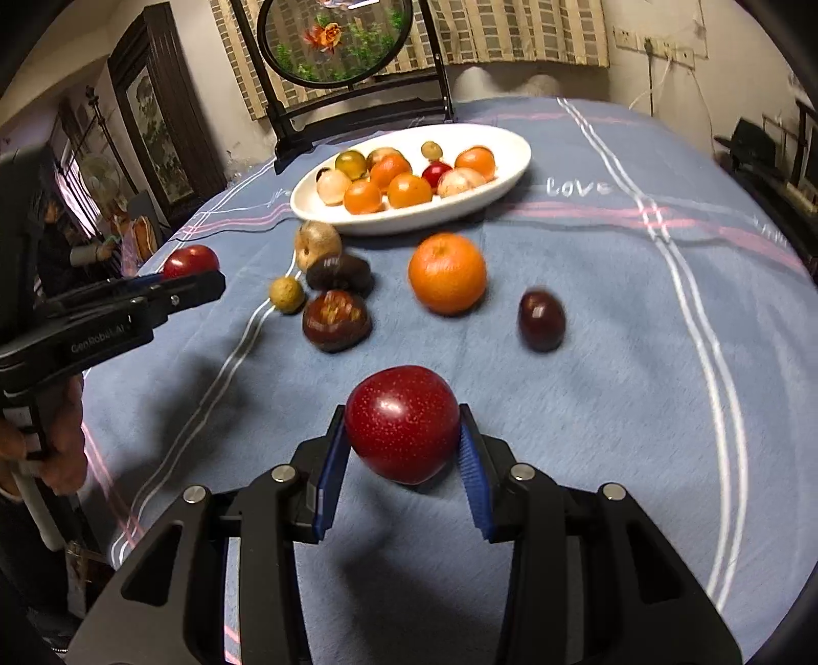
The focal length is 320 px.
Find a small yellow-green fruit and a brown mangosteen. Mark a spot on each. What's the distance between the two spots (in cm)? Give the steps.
Small yellow-green fruit: at (288, 294), depth ≈ 21.3 cm
Brown mangosteen: at (336, 321), depth ≈ 17.9 cm
Offset in the image plane ≈ 4.8 cm
Depth offset = 21.3 - 17.9 = 3.4 cm
Straight-line distance = √(offset in the image plane² + depth offset²) = √(4.8² + 3.4²) = 5.9 cm
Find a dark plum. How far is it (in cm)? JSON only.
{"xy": [541, 320], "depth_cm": 14.2}
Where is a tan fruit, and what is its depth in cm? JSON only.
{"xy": [317, 244], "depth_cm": 21.9}
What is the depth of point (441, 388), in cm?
10.4
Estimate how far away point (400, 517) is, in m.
0.12
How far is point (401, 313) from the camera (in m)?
0.19
